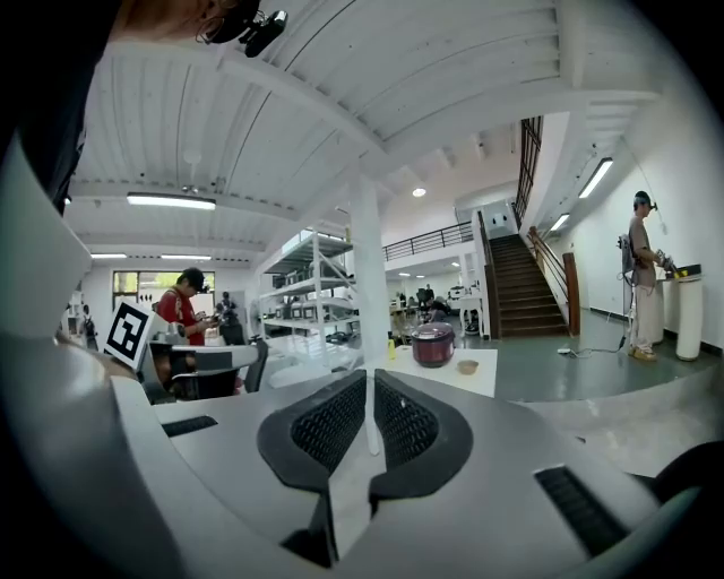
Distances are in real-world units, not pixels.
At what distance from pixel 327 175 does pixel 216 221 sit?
7.844 feet

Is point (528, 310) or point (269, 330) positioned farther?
point (269, 330)

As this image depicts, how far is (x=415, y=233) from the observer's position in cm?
783.5

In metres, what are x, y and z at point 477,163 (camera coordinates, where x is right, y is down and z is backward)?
(4.544, -5.314, -5.567)

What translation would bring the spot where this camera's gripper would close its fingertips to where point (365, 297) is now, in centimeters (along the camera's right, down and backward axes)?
(-3.9, 4.1, -158.6)

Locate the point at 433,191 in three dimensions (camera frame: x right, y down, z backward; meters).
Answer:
(2.934, -4.509, -7.063)

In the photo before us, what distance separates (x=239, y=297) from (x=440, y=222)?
8443mm

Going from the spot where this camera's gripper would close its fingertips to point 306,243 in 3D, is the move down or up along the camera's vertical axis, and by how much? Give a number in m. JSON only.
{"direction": "up", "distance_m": 0.502}

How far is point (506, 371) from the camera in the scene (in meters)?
1.480

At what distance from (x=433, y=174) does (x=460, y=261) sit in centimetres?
424.5

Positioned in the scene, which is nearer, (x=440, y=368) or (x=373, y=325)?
(x=440, y=368)

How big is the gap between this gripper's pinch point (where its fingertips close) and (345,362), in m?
1.673

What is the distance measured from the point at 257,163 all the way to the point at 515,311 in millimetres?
4700

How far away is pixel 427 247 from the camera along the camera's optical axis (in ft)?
24.204

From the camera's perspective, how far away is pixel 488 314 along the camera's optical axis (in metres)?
2.578

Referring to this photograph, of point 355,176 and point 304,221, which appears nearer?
point 355,176

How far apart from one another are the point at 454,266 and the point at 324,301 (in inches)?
298.66

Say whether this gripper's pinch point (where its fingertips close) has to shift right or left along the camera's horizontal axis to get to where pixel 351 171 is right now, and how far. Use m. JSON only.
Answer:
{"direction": "left", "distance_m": 0.227}

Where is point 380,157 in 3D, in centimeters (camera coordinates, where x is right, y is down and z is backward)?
(10.7, -140.4, -156.9)

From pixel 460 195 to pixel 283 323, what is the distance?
796.5cm

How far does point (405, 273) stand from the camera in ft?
28.313

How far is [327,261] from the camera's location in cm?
157.8

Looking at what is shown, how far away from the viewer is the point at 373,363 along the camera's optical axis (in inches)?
44.63

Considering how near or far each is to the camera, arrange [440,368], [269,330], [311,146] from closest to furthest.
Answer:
1. [440,368]
2. [311,146]
3. [269,330]

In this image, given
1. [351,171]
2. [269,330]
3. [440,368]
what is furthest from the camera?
[269,330]

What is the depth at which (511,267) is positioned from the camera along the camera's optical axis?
384.8 centimetres

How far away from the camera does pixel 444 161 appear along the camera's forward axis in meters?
5.811
